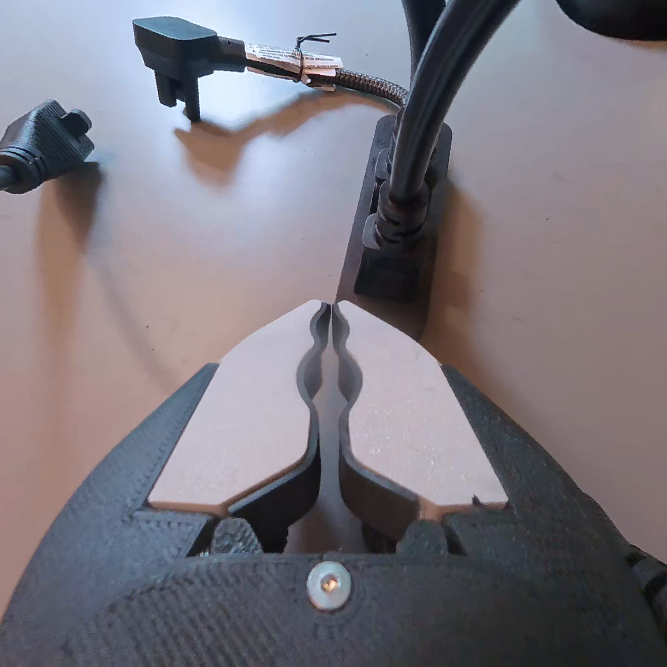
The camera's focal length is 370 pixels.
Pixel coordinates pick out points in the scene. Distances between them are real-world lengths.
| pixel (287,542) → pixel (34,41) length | 34.7 cm |
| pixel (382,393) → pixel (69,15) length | 34.9 cm |
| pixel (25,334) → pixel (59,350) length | 2.0 cm |
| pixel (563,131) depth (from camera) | 21.3 cm |
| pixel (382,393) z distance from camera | 8.7 cm |
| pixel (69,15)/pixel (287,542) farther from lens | pixel (69,15) |
